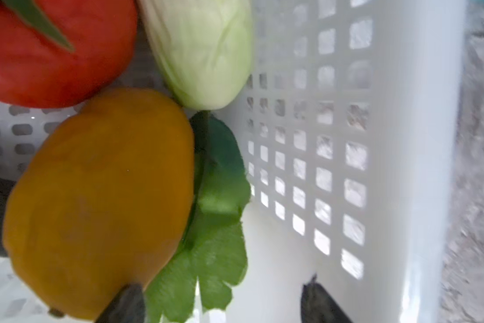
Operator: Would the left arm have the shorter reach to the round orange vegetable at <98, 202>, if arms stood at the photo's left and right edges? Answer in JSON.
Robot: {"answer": "yes"}
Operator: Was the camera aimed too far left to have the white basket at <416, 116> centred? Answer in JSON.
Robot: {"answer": "yes"}
